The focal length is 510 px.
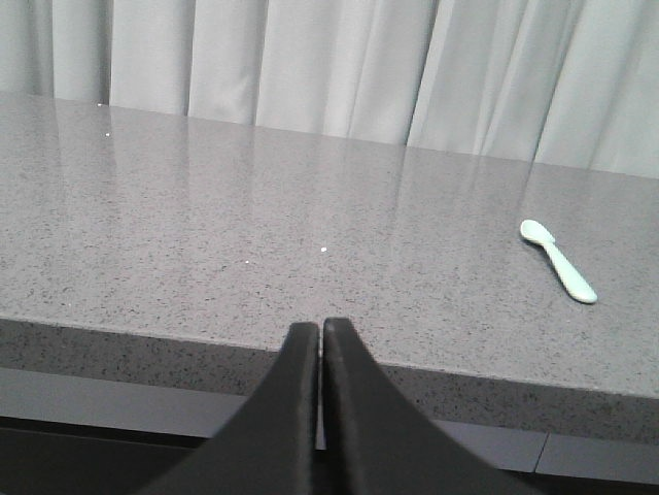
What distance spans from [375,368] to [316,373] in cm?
1.1

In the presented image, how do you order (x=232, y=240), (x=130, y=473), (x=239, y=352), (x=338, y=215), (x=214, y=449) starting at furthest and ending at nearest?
(x=338, y=215) > (x=232, y=240) > (x=130, y=473) > (x=239, y=352) > (x=214, y=449)

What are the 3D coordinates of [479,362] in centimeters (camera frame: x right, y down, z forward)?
(10.3, 8.6, 33.1)

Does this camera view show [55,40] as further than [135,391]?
Yes

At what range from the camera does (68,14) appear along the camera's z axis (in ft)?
2.84

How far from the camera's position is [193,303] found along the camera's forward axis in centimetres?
35.3

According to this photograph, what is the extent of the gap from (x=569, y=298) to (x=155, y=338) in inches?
12.84

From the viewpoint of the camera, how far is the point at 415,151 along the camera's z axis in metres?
0.87

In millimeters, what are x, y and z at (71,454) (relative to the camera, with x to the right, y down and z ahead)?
(-170, 157, 363)

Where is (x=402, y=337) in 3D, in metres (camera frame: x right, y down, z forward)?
(0.057, 0.073, 0.346)

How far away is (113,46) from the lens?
868mm

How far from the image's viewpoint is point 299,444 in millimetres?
71

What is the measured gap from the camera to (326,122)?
915 mm

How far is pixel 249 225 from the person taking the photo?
491 millimetres

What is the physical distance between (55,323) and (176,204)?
0.22 meters

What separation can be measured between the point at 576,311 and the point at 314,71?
23.95 inches

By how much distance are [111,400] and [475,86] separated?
0.76m

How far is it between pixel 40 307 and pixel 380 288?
9.29 inches

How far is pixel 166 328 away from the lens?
323 millimetres

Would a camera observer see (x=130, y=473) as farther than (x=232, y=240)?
No

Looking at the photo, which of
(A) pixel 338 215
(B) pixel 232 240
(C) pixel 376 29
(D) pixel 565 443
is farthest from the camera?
(C) pixel 376 29

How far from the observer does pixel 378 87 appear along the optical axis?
879mm
